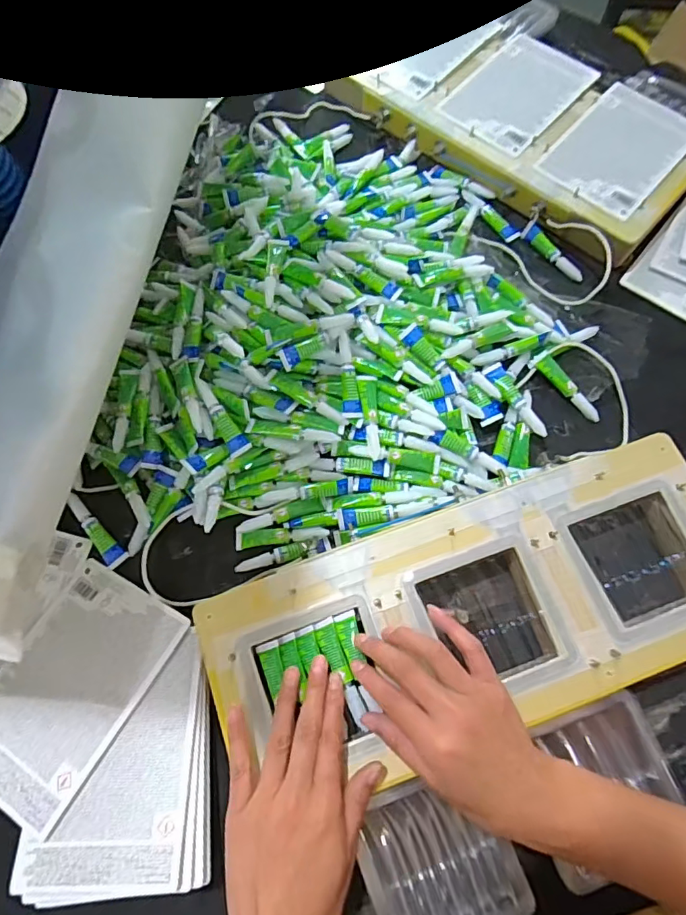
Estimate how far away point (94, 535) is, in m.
0.445
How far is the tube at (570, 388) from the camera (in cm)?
49.3
